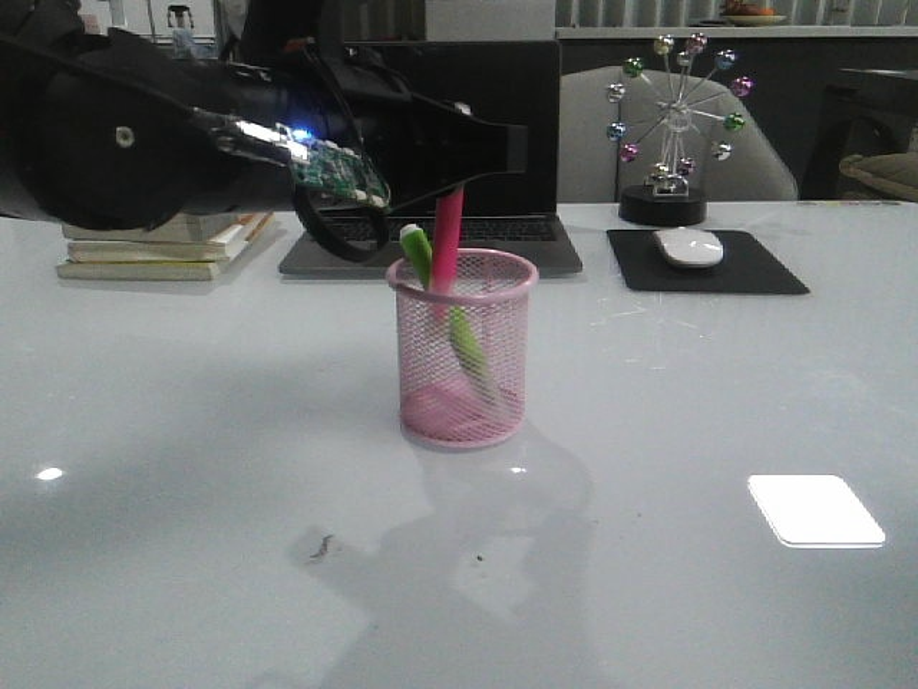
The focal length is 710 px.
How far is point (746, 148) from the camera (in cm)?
104.6
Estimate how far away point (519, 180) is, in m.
0.874
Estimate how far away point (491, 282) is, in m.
0.458
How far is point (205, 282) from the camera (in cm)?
69.2
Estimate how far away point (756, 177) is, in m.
1.022
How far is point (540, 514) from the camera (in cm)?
37.2
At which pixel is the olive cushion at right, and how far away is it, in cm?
(895, 172), 155.7 cm
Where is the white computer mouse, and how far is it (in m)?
(689, 247), 0.705 m
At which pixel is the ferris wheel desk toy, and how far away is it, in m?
(666, 197), 0.878 m
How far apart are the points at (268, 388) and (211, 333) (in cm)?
12.6
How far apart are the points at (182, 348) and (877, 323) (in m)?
0.575
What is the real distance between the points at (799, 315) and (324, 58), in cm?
49.1
